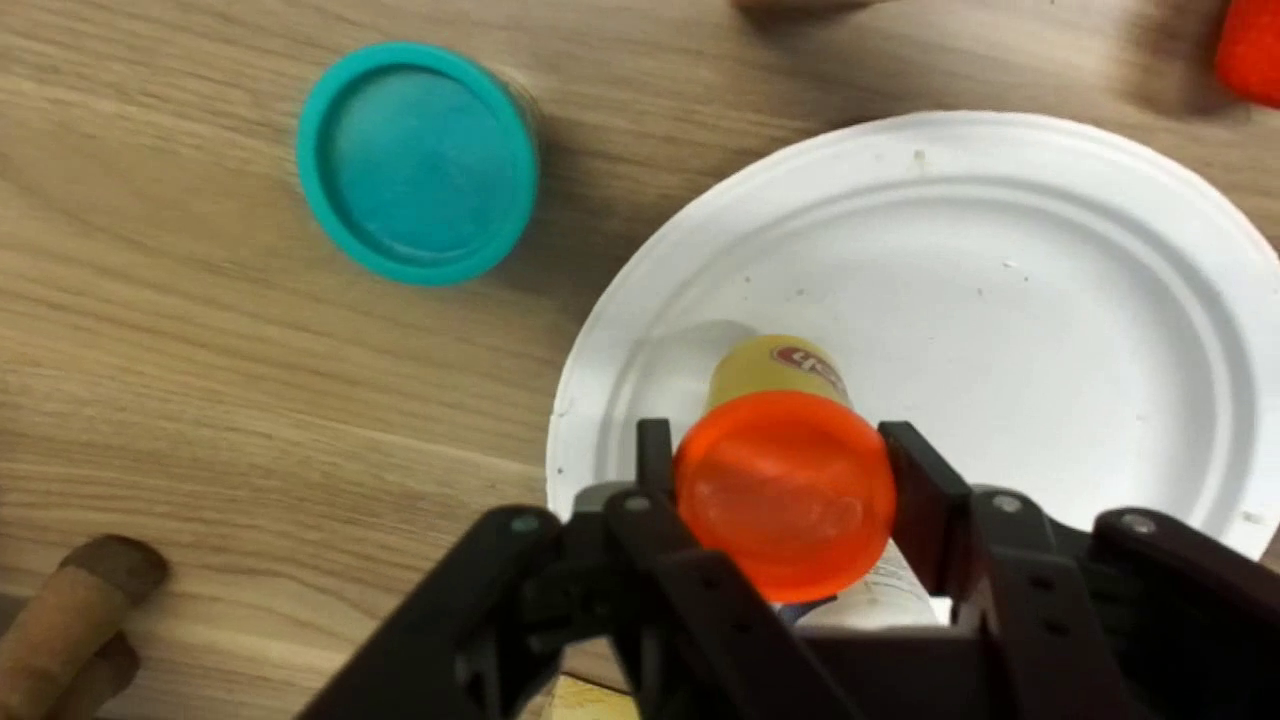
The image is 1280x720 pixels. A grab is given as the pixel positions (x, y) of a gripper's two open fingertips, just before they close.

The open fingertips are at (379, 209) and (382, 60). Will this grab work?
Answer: No

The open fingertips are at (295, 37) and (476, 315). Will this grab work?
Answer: Yes

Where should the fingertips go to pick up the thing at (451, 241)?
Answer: [[377, 1], [526, 280]]

